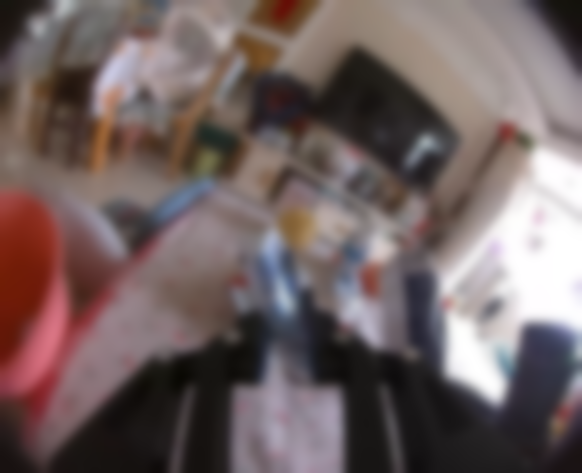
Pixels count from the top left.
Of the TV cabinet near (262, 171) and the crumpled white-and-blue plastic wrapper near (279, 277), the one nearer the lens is the crumpled white-and-blue plastic wrapper.
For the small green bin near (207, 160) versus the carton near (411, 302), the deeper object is the small green bin.
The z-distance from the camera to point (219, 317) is 0.23 meters.
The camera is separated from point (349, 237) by 0.44 meters.
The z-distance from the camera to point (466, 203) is 1.55 meters.
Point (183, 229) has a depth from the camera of 0.31 meters.
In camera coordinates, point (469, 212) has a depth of 1.45 meters.
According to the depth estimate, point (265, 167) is 1.34 meters from the camera.
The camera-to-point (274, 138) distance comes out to 1.25 meters.
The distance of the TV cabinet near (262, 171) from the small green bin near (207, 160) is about 0.39 meters.
